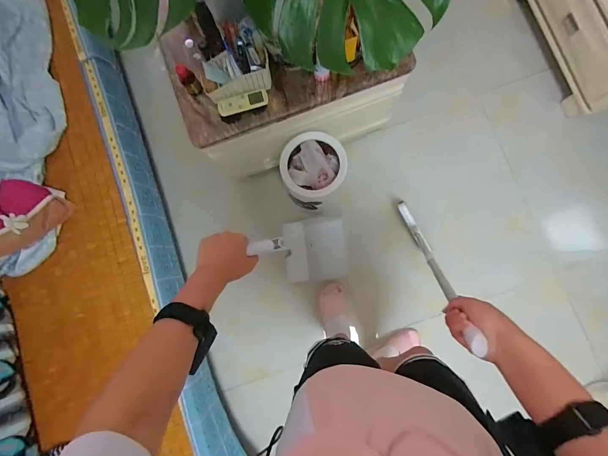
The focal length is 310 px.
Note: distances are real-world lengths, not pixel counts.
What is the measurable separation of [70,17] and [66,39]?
7.6 cm

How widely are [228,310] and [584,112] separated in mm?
1613

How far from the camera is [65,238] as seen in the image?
106.4 cm

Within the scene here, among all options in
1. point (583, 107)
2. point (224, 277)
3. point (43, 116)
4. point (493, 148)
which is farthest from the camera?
point (493, 148)

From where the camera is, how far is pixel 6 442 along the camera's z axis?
931 mm

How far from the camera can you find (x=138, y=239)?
106.4cm

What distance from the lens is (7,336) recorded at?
984 millimetres

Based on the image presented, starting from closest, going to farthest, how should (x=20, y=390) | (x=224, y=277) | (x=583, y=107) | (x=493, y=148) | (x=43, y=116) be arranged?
(x=224, y=277)
(x=20, y=390)
(x=43, y=116)
(x=583, y=107)
(x=493, y=148)

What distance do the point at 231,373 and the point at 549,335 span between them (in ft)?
4.34

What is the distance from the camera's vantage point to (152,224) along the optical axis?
1.13 metres

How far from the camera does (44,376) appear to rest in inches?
39.22

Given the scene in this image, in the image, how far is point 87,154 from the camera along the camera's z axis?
3.747 ft

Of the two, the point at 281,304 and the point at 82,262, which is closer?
the point at 82,262

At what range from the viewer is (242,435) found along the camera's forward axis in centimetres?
116.8

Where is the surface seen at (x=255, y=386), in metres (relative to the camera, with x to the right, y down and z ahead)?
(-0.194, 0.627, 1.238)

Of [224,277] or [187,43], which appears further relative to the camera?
[187,43]

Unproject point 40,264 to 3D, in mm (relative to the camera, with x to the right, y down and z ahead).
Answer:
(-898, 125, 1062)

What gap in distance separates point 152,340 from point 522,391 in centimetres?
42.1

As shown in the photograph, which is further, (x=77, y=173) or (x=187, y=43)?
(x=77, y=173)

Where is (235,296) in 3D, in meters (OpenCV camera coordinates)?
(-0.275, 0.277, 1.259)

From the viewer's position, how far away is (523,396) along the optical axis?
0.36m

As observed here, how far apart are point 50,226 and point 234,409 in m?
0.93

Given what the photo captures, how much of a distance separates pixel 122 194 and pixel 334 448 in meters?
1.08
